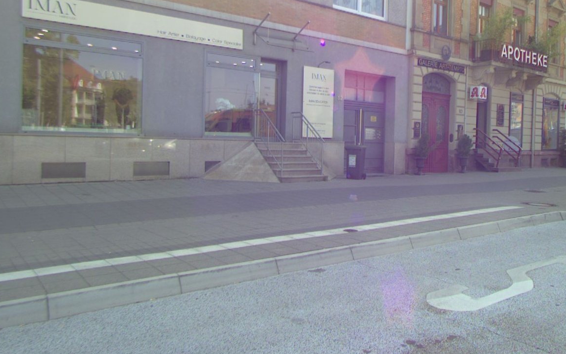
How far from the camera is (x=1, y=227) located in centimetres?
696

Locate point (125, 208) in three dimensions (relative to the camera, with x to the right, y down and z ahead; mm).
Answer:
(-2600, 494, 8545)

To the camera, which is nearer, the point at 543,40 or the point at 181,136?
the point at 181,136

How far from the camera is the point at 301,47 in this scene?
50.7 ft

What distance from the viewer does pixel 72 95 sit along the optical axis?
17.3 m

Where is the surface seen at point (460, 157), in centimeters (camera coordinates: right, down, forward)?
(750, -75, 1983)

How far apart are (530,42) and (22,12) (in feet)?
64.5

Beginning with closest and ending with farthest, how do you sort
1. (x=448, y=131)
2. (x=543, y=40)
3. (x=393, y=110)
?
(x=393, y=110)
(x=448, y=131)
(x=543, y=40)

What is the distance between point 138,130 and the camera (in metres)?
13.1

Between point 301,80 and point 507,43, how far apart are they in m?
10.3

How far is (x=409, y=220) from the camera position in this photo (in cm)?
709

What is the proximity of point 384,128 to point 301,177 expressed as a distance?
6.16 m

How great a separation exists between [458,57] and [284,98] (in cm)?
846

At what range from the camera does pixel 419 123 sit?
18.2 m

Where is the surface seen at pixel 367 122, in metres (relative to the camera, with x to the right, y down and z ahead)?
(3.18, -1.96, 17.82)

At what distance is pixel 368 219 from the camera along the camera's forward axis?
23.8ft

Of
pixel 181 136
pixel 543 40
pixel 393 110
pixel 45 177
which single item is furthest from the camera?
pixel 543 40

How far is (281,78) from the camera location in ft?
50.2

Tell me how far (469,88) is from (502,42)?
2269 mm

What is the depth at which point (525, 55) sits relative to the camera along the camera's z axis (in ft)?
67.3

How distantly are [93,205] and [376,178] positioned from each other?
902 cm

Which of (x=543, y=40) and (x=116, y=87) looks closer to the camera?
(x=116, y=87)
